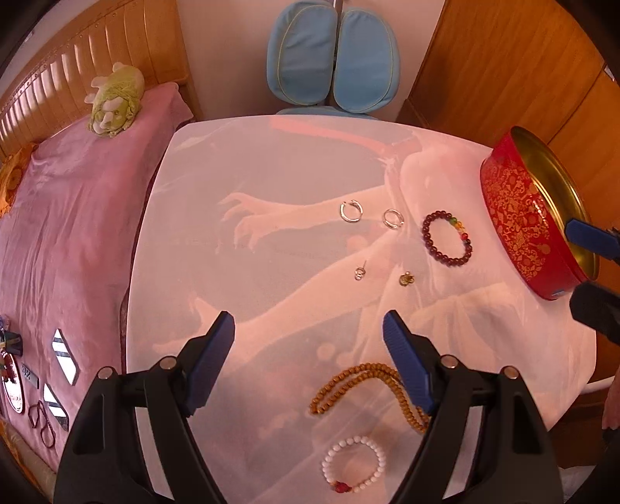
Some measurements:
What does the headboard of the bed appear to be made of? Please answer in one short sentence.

The headboard appears to be made of wood.

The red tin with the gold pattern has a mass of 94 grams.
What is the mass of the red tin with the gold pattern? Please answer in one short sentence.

The red tin has a mass of 94 grams.

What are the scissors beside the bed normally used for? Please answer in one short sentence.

Scissors are normally used for cutting materials such as paper or fabric.

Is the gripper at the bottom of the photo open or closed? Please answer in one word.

Open

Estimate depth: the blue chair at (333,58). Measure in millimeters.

566

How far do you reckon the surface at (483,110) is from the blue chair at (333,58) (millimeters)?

537

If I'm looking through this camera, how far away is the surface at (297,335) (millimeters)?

176

